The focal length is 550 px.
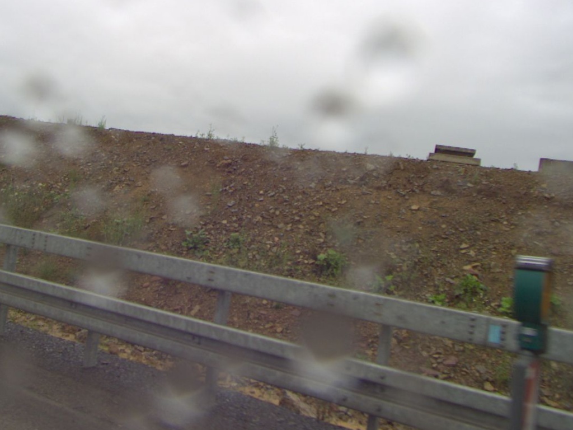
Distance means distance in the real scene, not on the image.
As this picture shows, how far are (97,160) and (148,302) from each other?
7352 millimetres

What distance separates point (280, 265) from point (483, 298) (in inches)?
143

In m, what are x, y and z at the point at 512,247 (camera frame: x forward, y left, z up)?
(10.50, -3.99, -0.57)

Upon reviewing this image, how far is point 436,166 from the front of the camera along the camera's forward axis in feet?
43.5

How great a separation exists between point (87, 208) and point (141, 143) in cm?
356

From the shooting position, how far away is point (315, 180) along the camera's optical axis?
13.6 metres

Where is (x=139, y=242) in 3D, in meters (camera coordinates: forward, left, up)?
(12.06, 3.30, -0.59)

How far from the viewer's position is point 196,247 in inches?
461

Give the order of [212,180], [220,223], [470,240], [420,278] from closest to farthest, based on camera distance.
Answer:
[420,278]
[470,240]
[220,223]
[212,180]

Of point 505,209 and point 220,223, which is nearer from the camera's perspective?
point 505,209

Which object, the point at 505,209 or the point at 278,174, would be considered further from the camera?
the point at 278,174

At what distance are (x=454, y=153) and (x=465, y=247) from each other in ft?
14.9

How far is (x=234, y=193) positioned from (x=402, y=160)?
13.4ft

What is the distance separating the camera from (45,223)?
13280 mm

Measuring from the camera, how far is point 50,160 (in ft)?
54.1

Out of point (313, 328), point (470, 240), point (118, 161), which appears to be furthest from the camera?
point (118, 161)

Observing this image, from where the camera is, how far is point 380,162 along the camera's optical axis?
45.4 ft

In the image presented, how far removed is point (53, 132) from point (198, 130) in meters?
5.81

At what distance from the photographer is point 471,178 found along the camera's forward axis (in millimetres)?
12741

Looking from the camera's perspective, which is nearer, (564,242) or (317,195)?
(564,242)

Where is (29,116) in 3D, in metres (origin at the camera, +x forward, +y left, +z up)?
(19.92, 9.72, 3.61)

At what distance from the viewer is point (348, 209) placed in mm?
12076

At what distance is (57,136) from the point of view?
1811 centimetres
